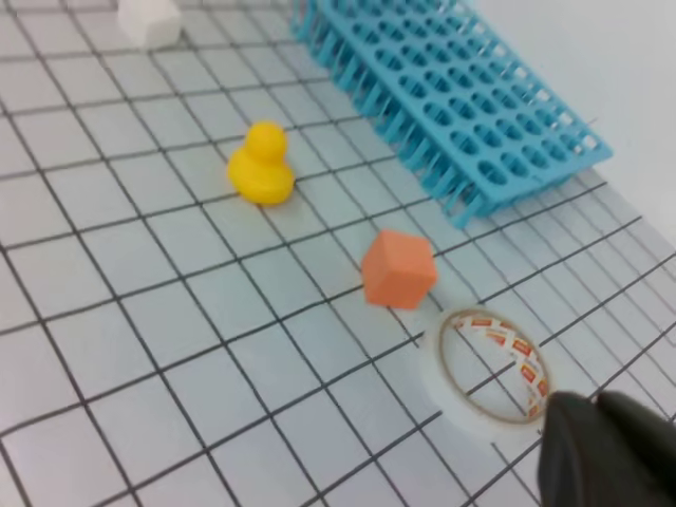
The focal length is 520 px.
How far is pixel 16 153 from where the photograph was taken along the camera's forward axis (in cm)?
38.0

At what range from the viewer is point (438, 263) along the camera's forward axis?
1.614ft

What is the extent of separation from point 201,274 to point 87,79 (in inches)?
7.96

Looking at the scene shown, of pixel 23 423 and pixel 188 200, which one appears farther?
pixel 188 200

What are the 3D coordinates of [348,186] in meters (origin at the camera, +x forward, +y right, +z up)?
(0.496, 0.011, 0.060)

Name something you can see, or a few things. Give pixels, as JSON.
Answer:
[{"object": "stand", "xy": [454, 95]}]

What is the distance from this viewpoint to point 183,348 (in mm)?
351

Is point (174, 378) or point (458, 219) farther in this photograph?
point (458, 219)

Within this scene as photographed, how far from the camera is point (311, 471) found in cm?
35.3

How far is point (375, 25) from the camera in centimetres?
59.5

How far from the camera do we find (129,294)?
1.170 feet

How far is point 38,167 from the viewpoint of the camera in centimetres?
38.1

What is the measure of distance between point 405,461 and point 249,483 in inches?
4.67

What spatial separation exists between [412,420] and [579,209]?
37.3cm

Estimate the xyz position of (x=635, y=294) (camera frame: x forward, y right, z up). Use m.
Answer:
(0.603, 0.344, -0.052)

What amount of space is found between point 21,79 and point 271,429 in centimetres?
33.3

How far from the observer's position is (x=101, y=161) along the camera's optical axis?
405mm
